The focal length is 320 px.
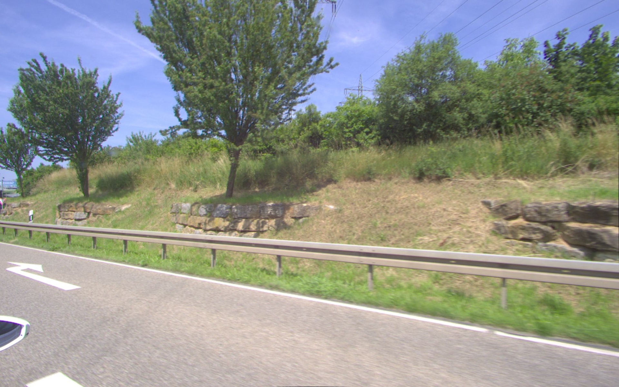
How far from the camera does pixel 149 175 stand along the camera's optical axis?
724 inches

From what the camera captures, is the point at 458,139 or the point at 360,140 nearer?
the point at 458,139

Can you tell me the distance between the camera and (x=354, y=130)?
13464mm

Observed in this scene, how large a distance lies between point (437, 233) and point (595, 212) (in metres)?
2.87

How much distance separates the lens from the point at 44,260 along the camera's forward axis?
872cm

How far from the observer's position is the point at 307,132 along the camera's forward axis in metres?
14.7

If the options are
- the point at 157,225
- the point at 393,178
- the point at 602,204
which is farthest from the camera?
the point at 157,225

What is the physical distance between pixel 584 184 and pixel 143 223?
15004mm

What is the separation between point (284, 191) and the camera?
38.6 feet

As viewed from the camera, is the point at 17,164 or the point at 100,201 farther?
the point at 17,164

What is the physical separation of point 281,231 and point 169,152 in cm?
1463

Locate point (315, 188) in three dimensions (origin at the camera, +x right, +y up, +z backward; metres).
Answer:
(0.21, 0.39, -11.36)

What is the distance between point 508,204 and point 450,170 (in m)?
2.69

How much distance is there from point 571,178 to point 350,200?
5670mm

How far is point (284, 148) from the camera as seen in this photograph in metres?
15.2

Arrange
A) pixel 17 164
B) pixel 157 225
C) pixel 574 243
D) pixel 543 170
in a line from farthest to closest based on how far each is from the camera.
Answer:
pixel 17 164 → pixel 157 225 → pixel 543 170 → pixel 574 243

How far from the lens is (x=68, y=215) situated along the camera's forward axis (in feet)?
55.2

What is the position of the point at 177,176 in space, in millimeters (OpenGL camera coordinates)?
(-6854, 1114, -16367)

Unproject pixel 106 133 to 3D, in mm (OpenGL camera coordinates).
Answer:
(-11111, 3422, -17262)

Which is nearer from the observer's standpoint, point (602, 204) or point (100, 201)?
point (602, 204)

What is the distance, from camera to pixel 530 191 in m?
7.65

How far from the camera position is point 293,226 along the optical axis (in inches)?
381

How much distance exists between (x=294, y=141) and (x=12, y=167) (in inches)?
944
